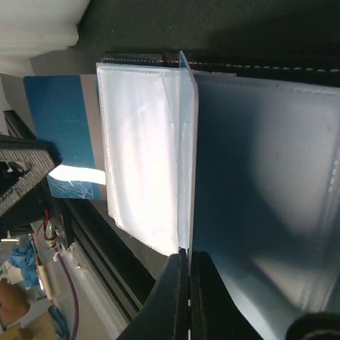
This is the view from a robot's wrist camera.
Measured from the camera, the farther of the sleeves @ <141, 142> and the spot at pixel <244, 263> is the sleeves @ <141, 142>.
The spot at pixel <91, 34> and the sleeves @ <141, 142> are 8.8 cm apart.
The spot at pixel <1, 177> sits 20.8 cm from the camera.
